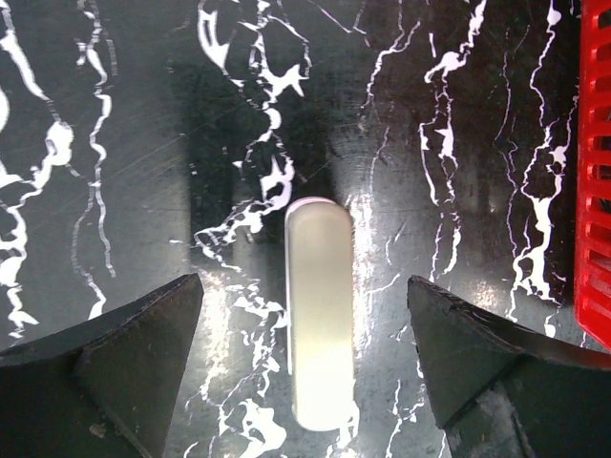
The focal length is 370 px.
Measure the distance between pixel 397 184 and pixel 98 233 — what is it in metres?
0.16

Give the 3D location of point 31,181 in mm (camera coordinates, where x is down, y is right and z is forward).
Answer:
(-25, -134, 179)

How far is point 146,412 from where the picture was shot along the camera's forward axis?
98 mm

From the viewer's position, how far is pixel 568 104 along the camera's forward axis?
0.20 metres

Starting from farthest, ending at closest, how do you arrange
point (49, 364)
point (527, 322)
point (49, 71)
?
point (527, 322)
point (49, 71)
point (49, 364)

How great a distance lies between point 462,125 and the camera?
0.19 meters

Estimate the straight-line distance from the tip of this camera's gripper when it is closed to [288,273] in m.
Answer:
0.02

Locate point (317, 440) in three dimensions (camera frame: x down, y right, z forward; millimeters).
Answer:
(130, 7, 231)

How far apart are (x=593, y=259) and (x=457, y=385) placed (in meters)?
0.15

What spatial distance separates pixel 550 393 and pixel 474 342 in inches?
1.09

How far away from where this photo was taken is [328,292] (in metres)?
0.16

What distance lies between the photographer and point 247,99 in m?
0.18

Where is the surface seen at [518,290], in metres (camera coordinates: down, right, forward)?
(0.034, 0.126, 0.219)

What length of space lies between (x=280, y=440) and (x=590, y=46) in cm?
26.8

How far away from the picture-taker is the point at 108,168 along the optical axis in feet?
0.59

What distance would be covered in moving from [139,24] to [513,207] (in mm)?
211

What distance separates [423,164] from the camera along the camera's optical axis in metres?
0.20

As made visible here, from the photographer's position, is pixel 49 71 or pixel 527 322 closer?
pixel 49 71

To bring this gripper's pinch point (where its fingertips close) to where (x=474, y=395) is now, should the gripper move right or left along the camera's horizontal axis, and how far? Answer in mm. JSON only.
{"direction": "right", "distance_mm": 42}

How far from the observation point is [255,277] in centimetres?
20.2

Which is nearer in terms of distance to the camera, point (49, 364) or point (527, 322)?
point (49, 364)

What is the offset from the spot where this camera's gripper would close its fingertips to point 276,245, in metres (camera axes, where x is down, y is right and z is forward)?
(-0.012, -0.014, 0.049)

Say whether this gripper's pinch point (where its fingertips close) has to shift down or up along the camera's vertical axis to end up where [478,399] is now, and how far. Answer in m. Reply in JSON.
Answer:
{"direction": "down", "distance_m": 0.020}

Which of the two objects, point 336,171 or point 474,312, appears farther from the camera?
point 336,171

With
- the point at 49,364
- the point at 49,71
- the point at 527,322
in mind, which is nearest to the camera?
the point at 49,364

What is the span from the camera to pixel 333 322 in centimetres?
16.2

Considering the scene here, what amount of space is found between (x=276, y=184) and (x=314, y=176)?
2.0cm
